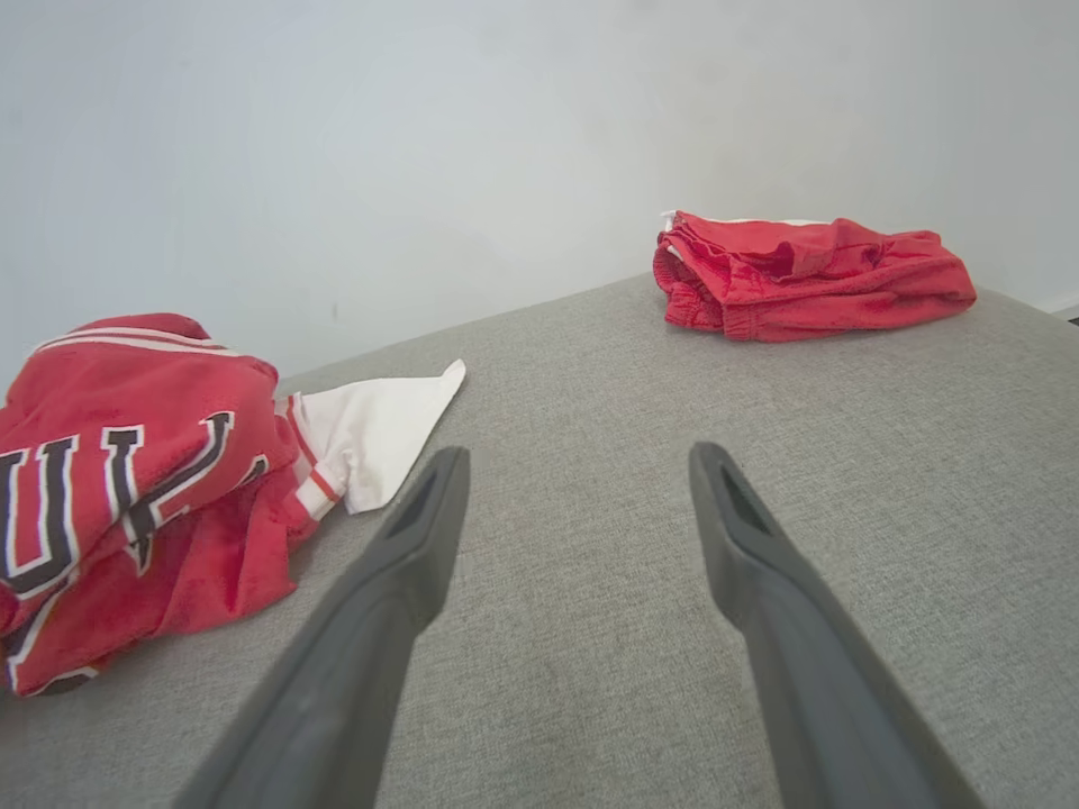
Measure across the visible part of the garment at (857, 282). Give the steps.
Actual size ≈ 18.8 cm
Edge pixels: (654, 273), (974, 288)
Apparent size = √((974 - 654)² + (288 - 273)²) = 320 px
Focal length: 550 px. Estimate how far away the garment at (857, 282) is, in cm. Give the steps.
Depth = focal length · actual size / apparent size = 550 · 18.8 / 320 = 32.3 cm
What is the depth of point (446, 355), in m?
0.397
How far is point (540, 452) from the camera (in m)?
0.270
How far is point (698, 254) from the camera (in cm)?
34.3
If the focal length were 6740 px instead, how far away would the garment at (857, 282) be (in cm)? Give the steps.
Depth = focal length · actual size / apparent size = 6740 · 18.8 / 320 = 396.0 cm
